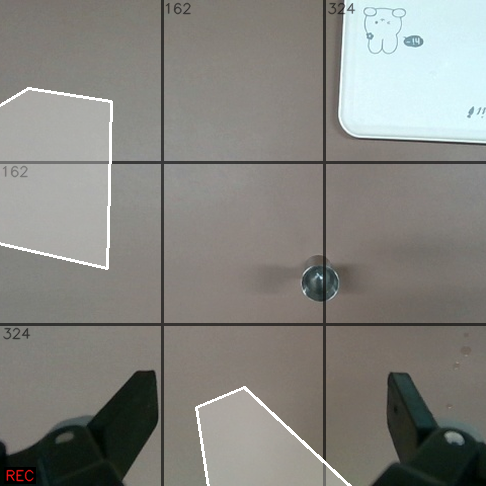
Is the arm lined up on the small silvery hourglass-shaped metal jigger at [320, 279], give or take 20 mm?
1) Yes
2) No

2

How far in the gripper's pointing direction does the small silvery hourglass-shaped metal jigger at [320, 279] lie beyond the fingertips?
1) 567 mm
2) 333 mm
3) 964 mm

2

